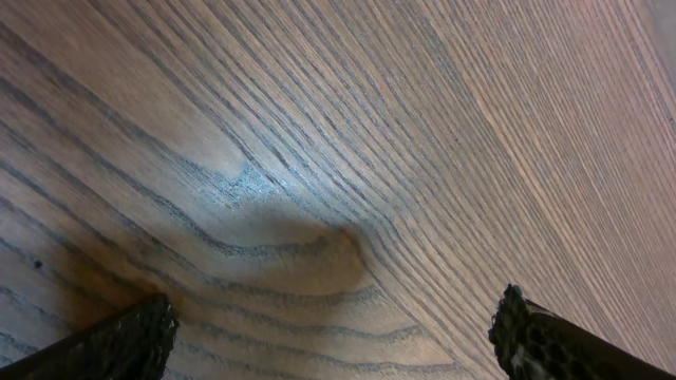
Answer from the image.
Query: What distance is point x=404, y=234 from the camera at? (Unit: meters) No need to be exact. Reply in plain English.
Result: 0.14 m, roughly.
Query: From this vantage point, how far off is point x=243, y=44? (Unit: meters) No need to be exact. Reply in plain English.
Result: About 0.10 m.
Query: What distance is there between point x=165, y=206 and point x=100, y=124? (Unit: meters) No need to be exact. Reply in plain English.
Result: My estimate is 0.03 m.
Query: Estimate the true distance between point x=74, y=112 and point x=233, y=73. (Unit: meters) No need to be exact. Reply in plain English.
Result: approx 0.04 m
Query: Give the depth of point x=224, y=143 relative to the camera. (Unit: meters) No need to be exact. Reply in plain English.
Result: The depth is 0.10 m.
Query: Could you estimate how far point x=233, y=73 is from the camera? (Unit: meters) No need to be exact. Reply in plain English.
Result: It's roughly 0.10 m from the lens.
